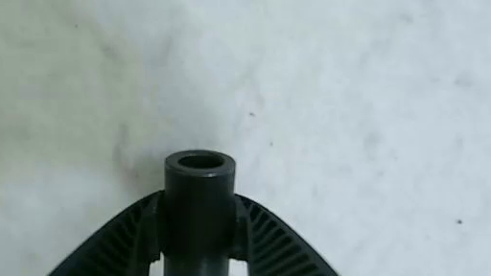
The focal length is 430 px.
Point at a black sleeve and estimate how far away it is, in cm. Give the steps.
Position in the image: (199, 214)
Endpoints: (160, 222), (236, 222)
Span in the image = 236 - 160 = 76 px
Actual span ≈ 2.1 cm
Distance = focal length * actual span / span in the image = 430 * 2.1 / 76 = 11.9 cm
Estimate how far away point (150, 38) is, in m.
0.126
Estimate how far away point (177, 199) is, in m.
0.114
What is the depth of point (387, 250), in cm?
14.8
